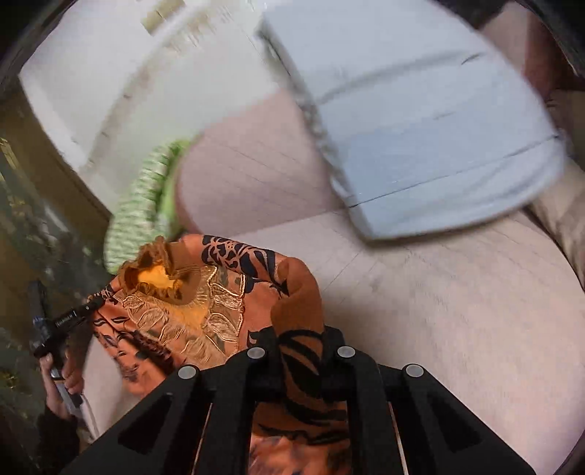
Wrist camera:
How far away from the viewer does the spot at x=431, y=79 sit (mm)? Leave out the unit.
Answer:
173
How far away from the viewer does the spot at x=220, y=229 sit (mm)? Leave out the unit.
Answer:
522
How far away from the viewer does the spot at x=425, y=315 sit (mm)? Leave out the unit.
Answer:
211
